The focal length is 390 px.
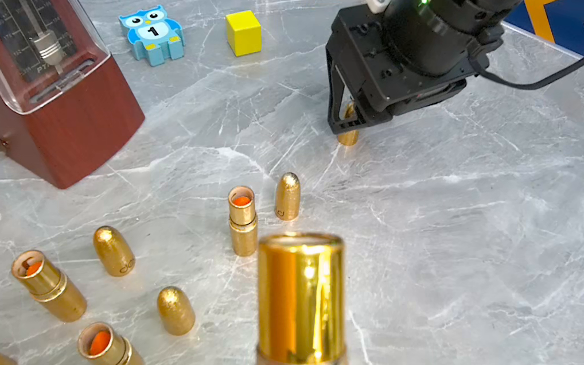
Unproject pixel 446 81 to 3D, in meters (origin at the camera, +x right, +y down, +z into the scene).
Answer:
(0.102, -0.063, 0.253)

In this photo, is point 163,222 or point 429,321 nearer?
point 429,321

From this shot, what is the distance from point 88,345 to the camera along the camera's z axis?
7.49 inches

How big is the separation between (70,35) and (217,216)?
0.155 meters

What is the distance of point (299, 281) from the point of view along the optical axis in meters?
0.063

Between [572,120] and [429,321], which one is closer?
[429,321]

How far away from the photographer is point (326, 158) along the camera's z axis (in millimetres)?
340

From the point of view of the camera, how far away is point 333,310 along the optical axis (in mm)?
65

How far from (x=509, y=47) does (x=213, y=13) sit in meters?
0.355

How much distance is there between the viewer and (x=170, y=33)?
40.3cm

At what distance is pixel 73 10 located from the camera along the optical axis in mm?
271

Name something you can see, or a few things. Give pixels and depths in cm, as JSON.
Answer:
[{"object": "lipstick", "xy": [301, 303], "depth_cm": 6.3}, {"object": "metronome", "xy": [15, 19], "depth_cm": 24.5}, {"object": "open tube", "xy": [243, 220], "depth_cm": 24.6}, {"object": "loose cap", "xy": [286, 197], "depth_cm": 28.4}, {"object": "table", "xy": [509, 239], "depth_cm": 30.0}]

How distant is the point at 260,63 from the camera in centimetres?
41.2

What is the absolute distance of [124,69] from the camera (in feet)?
1.297

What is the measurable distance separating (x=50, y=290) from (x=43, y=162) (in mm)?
111

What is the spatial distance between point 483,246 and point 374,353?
0.400ft

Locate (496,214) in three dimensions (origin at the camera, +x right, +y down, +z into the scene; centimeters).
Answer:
(16.9, 2.5, 31.3)

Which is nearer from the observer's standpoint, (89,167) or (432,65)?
(432,65)
